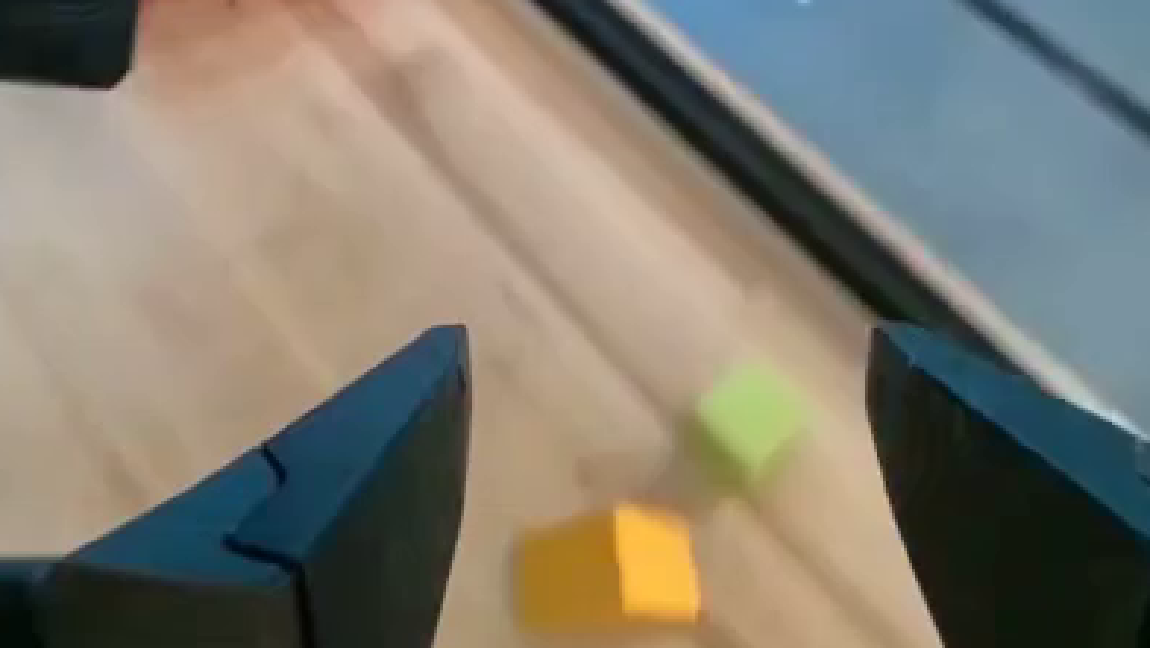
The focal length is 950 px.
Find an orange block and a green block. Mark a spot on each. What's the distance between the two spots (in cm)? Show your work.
Orange block: pixel (602, 567), depth ~ 28.9 cm
Green block: pixel (752, 420), depth ~ 31.7 cm
Gap across the image ~ 6.3 cm
Depth gap = 31.7 - 28.9 = 2.8 cm
Distance = sqrt(gap across the image**2 + depth gap**2) = sqrt(6.3**2 + 2.8**2) = 6.9 cm
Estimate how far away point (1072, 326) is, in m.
1.453
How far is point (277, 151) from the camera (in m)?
0.391
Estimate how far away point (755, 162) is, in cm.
40.2
